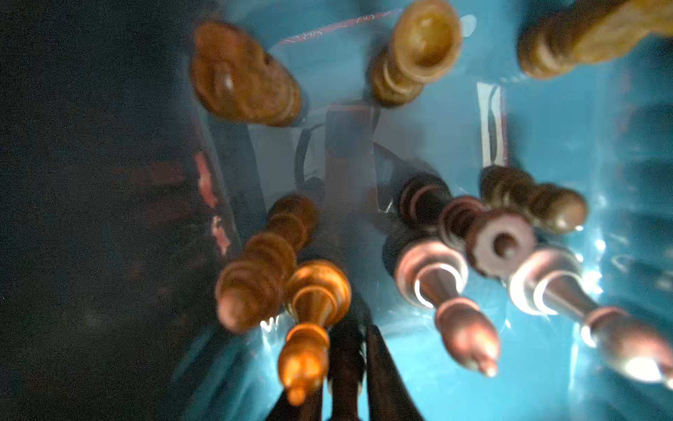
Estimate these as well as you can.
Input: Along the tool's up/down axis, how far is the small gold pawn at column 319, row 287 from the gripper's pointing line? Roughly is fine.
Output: up 32 millimetres
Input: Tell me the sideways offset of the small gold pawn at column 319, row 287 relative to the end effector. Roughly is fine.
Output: left 7 millimetres
